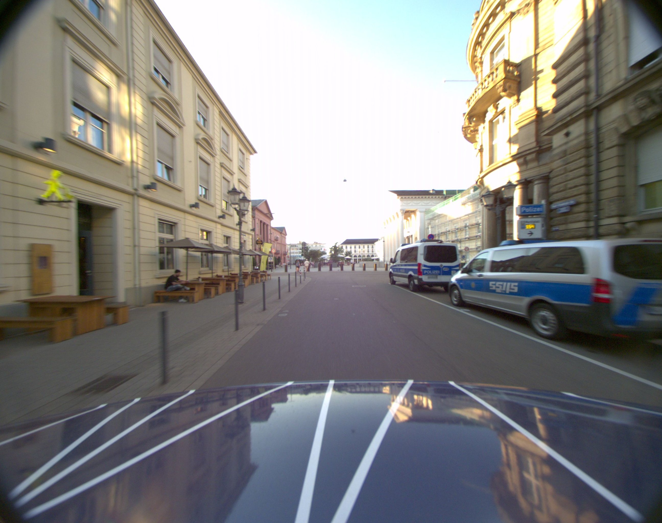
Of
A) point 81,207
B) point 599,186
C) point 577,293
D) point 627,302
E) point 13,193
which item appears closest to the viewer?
point 627,302

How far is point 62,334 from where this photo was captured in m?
4.68

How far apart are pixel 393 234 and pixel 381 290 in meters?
61.3

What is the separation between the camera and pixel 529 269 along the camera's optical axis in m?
4.81

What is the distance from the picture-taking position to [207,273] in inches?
499

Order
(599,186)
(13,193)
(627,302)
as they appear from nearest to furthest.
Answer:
(627,302), (13,193), (599,186)

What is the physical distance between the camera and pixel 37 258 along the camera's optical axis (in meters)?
5.50

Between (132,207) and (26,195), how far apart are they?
2.80 meters

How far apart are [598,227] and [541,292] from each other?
7986 millimetres

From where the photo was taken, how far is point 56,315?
5.54 m

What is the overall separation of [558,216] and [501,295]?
27.5ft

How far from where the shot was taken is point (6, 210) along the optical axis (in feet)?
16.5

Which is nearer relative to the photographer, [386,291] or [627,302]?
[627,302]

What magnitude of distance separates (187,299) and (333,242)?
41.8 m

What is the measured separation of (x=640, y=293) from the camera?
3457mm

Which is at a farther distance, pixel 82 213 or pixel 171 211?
pixel 171 211

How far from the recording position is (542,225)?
431 inches

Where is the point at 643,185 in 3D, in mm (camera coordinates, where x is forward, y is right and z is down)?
(8107, 10843, -2738)

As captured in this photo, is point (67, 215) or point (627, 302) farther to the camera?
point (67, 215)

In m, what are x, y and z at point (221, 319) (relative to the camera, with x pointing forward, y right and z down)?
(7.14, -3.42, 1.69)

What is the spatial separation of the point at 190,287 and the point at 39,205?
460cm

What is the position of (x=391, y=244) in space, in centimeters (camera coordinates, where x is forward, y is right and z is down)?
(7447, 1906, -647)

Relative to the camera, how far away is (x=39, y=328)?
4.61 meters
